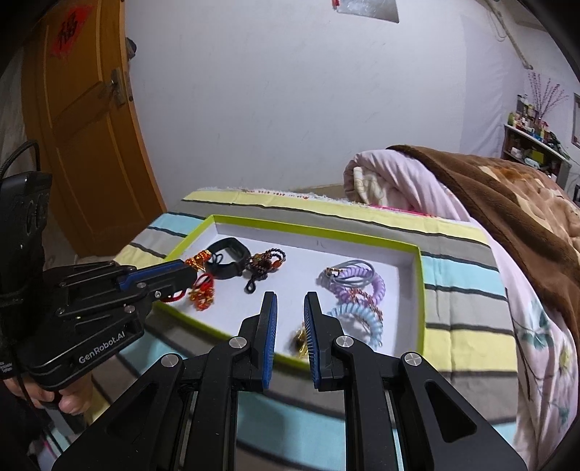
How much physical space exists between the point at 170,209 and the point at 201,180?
2.984 feet

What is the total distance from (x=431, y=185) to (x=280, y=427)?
50.6 centimetres

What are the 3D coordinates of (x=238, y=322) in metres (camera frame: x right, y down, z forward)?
(-0.048, 0.077, 0.205)

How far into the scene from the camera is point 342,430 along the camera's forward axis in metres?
0.120

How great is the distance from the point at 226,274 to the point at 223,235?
0.293ft

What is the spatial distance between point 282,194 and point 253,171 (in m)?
0.915

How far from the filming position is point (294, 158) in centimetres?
121.0

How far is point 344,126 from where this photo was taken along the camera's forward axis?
1110 millimetres

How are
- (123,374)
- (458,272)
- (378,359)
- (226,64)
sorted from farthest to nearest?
(226,64), (458,272), (123,374), (378,359)

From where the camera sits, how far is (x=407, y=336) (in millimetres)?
171

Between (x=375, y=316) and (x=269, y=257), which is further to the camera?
(x=269, y=257)

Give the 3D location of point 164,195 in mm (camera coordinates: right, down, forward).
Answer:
(-790, -308, 1251)

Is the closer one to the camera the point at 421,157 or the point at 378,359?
the point at 378,359

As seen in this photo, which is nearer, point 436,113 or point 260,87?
point 260,87

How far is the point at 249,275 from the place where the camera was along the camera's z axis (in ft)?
0.826

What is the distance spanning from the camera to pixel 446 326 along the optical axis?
16.9 centimetres

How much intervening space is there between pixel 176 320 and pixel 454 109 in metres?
1.819

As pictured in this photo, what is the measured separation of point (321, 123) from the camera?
3.578 ft

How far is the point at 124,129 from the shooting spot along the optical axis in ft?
2.196

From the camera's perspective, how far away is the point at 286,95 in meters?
0.975

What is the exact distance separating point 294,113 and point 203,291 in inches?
44.12

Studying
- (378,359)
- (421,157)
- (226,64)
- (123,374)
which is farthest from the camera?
(226,64)

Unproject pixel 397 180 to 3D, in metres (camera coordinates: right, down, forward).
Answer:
(0.268, -0.154, 0.485)
